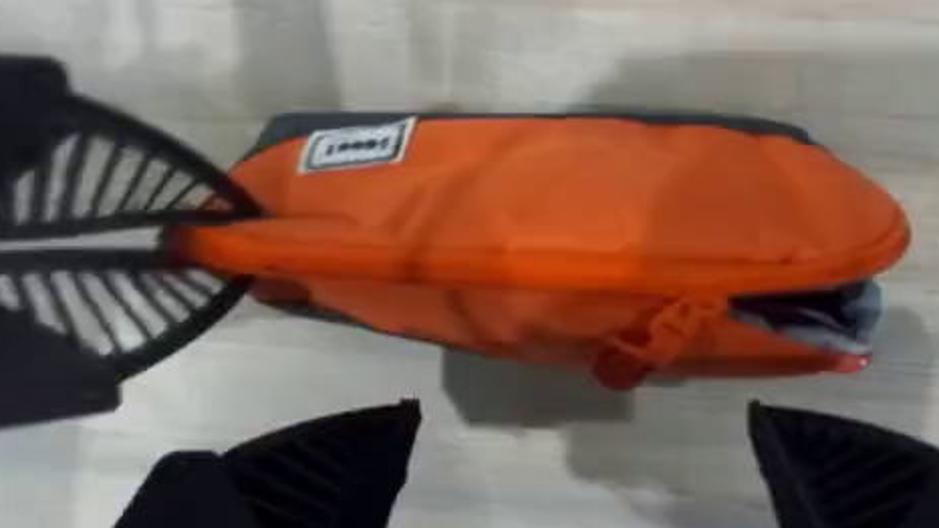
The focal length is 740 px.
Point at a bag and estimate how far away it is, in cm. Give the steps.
Location: (631, 244)
Edges: (178, 249), (901, 253)
Size in the image = √((901 - 178)² + (253 - 249)²) = 723 px
Actual size ≈ 20.0 cm
Distance from the camera = focal length × actual size / size in the image = 740 × 20.0 / 723 = 20.5 cm
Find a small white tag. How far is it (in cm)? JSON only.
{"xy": [349, 148], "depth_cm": 23.7}
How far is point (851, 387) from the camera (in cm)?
29.0
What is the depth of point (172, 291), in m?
0.219
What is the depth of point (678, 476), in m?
0.307
